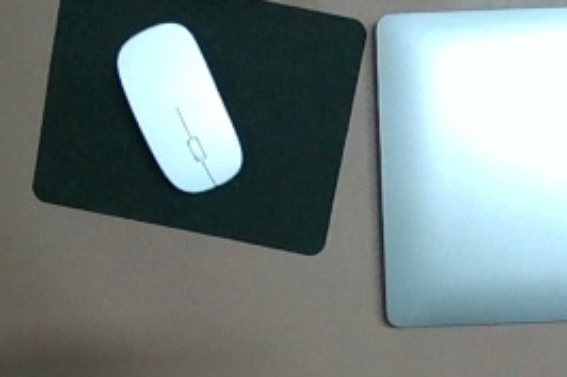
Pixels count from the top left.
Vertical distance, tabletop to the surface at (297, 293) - 0 centimetres
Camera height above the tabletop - 57 centimetres
